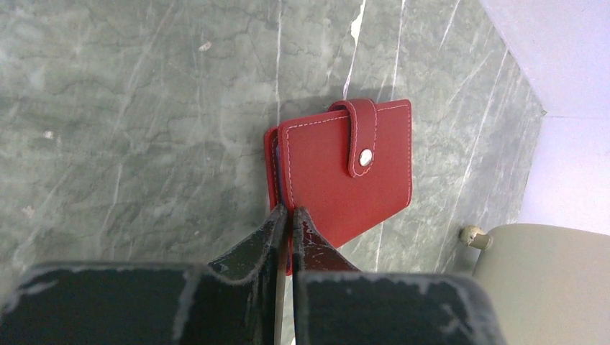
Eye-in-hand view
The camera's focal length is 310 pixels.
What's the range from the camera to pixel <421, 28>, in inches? 8.4 inches
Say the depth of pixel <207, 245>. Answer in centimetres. 12.9 centimetres
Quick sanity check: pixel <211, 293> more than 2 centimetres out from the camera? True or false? true
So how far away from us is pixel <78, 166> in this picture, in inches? 3.7 inches
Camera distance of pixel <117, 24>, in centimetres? 9.3 centimetres
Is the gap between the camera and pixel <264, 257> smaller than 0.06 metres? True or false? false
